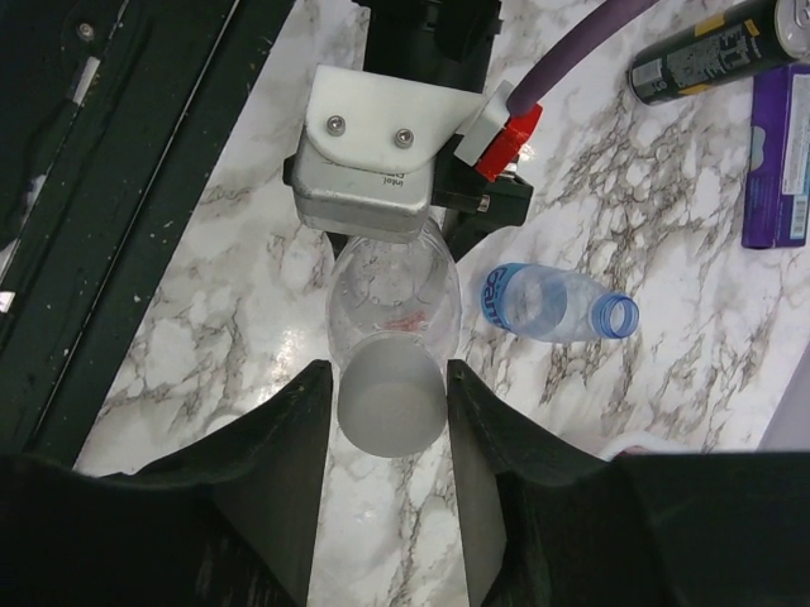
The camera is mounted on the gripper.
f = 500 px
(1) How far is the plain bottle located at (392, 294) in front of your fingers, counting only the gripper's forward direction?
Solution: 4.8 cm
